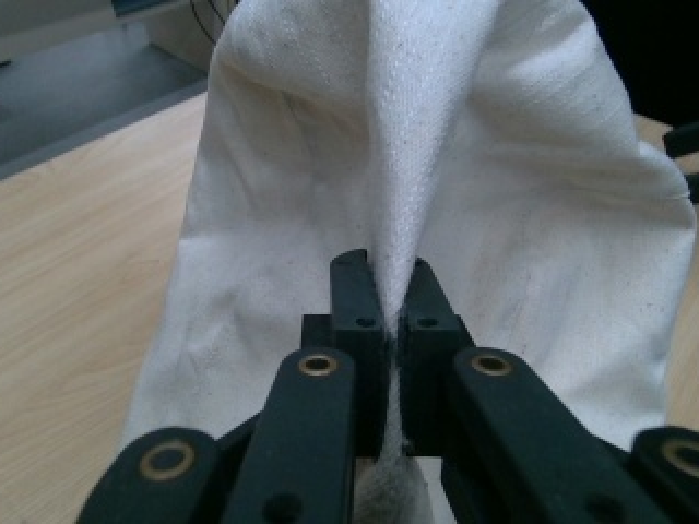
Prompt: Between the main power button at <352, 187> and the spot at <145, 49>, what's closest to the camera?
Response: No main power button in view, so I can't say.

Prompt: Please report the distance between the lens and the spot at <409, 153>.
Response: The distance between the camera and the spot at <409, 153> comes out to 3.9 inches.

